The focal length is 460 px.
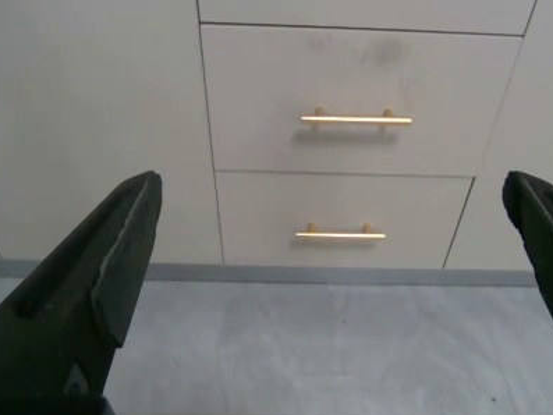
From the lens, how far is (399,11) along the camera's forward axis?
543 millimetres

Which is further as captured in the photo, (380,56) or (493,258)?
(493,258)

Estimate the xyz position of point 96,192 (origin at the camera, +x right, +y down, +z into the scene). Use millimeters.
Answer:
(-283, -24, 738)

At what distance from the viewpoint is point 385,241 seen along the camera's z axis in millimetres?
819

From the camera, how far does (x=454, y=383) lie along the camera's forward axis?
29.80 inches

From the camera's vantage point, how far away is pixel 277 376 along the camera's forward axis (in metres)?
0.753

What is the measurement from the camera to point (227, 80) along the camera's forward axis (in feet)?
1.991

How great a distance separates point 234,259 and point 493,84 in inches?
20.49

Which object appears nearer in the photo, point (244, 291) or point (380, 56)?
point (380, 56)

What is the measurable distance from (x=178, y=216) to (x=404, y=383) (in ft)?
1.531

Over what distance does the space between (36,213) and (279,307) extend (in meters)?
0.442

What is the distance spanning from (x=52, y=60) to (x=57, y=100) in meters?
0.058

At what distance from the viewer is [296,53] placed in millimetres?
582

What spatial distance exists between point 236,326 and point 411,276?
0.356m

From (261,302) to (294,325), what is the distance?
7.6 cm

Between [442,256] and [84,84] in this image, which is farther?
[442,256]

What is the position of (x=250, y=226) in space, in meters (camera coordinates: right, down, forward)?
(-0.044, 0.032, 0.790)

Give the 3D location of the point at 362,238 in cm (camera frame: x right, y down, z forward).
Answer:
(15.3, 5.5, 79.5)

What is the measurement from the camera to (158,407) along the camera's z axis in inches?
28.18

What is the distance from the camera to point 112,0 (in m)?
0.531

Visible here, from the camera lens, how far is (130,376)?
75.2cm
